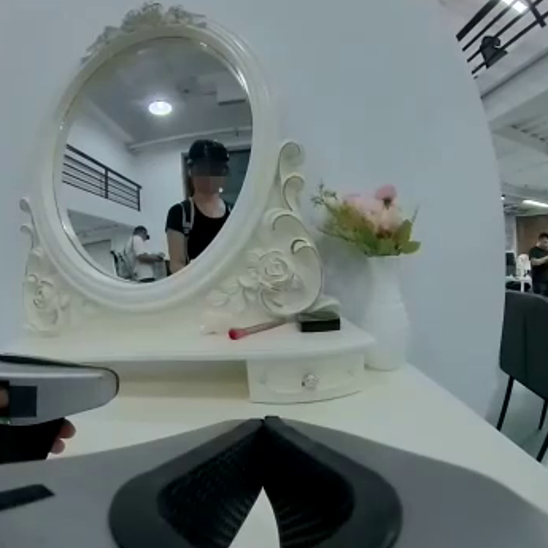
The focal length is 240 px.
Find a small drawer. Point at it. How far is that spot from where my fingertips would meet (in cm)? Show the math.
Where the fingertips would meet: pixel (249, 412), depth ~ 10.7 cm
Small drawer: pixel (335, 375), depth ~ 32.0 cm
Ahead = object depth - fingertip depth = 32.0 - 10.7 = 21.3 cm
Right of the fingertips ~ 10.7 cm
Down from the fingertips ~ 5.4 cm
Total distance = sqrt(ahead**2 + right**2 + down**2) = sqrt(21.3**2 + 10.7**2 + 5.4**2) = 24.4 cm
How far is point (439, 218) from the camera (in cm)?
45.7
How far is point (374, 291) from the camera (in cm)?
40.3
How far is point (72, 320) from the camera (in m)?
0.432
